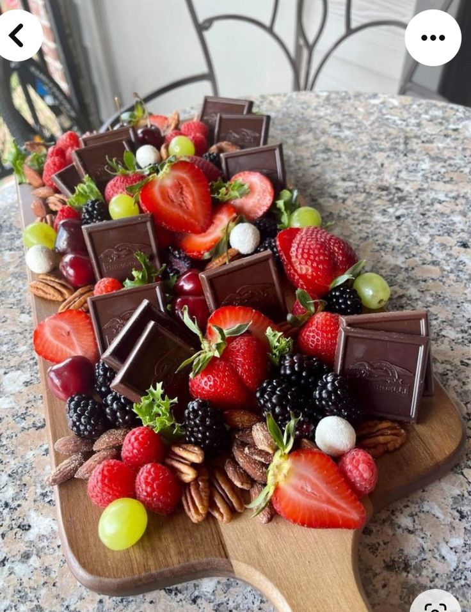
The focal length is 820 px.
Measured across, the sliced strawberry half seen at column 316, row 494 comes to 3.1 cm.
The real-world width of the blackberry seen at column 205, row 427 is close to 2.0 cm.
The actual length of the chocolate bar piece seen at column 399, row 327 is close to 4.4 cm.
